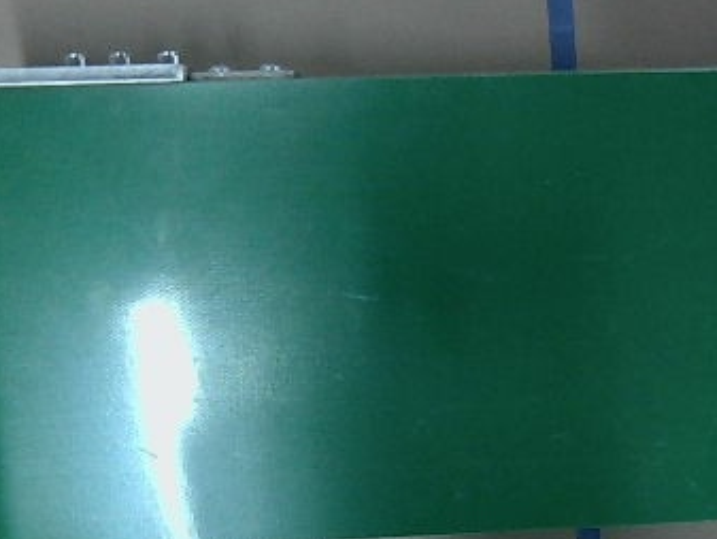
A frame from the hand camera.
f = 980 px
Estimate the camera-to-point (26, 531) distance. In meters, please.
around 0.330 meters

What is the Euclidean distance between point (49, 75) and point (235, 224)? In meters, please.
around 0.071 meters

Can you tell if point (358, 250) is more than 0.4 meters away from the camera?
no

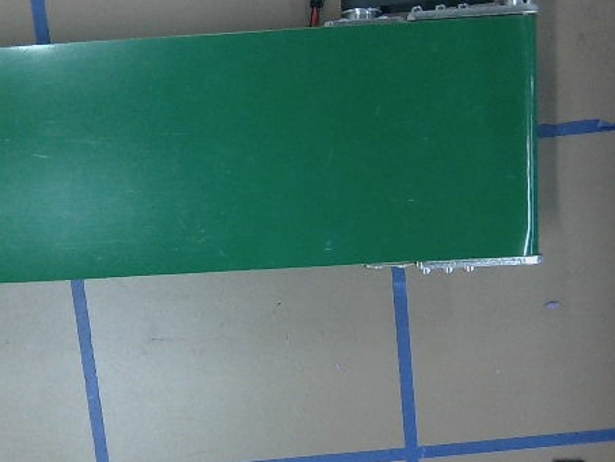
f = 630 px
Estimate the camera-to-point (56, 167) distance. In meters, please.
around 0.408 meters

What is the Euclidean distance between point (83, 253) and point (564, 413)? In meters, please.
around 0.381 meters

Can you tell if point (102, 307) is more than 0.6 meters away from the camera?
no

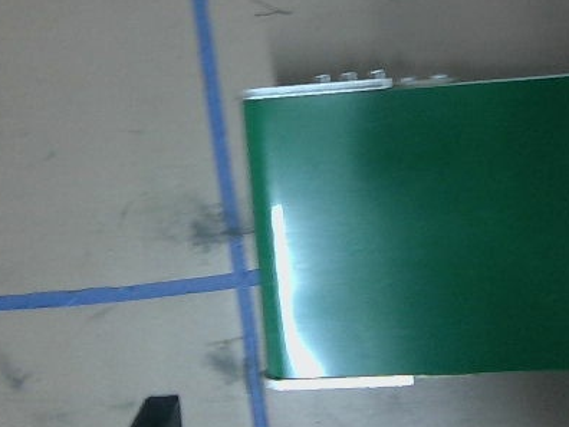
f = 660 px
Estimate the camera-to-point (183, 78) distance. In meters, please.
around 0.424 meters

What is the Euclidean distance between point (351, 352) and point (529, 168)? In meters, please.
around 0.135 meters

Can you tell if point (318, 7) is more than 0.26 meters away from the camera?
yes

